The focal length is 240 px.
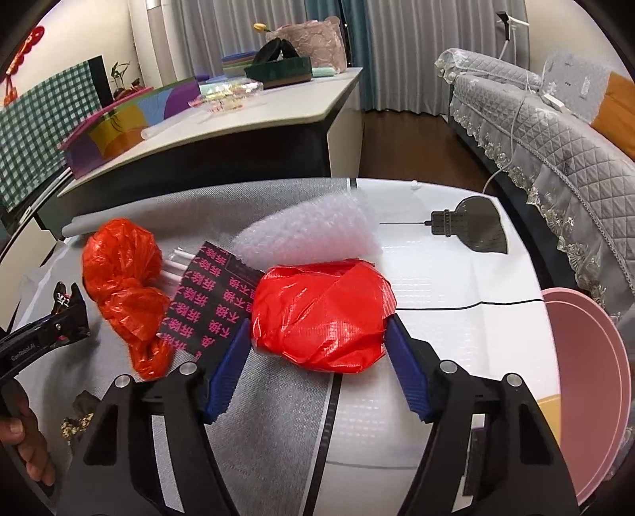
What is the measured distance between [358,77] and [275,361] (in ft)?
2.173

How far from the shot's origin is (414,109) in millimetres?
1580

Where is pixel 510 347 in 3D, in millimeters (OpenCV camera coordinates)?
(114, 51, 104)

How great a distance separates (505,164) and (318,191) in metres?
0.809

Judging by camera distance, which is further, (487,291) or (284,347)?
(487,291)

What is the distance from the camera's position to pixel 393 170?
0.907 meters

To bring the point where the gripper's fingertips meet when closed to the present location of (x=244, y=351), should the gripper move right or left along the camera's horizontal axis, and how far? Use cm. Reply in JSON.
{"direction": "left", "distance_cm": 3.4}

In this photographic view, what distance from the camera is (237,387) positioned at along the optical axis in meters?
0.127

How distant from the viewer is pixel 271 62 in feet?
1.178

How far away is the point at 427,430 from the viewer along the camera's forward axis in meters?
0.092

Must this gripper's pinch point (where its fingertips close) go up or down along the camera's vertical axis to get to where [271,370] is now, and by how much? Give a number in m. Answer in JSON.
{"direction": "down", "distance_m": 0.029}

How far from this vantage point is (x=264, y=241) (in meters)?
0.135

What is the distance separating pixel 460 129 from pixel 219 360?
56.70 inches

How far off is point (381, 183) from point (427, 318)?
0.336 ft

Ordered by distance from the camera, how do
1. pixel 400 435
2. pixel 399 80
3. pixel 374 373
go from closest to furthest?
pixel 400 435 < pixel 374 373 < pixel 399 80

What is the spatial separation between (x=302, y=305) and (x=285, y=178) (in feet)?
0.399

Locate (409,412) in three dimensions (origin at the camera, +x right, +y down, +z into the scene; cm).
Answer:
(4.8, 7.9, 10.2)

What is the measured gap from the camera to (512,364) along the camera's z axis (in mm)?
97

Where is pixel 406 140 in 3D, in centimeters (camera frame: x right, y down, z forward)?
(48.3, -65.6, 115.3)

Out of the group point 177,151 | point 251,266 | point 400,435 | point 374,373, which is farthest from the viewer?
point 177,151

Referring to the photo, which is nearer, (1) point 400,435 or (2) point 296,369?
(1) point 400,435

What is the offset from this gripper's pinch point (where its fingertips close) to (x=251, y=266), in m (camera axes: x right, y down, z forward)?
(-0.043, -0.033, 0.022)

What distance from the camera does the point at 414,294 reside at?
14.7cm

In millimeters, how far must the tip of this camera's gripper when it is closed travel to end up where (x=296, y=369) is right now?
30

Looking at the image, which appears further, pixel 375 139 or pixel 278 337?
pixel 375 139

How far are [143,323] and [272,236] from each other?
11.2 centimetres

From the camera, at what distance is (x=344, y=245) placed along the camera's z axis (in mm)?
125
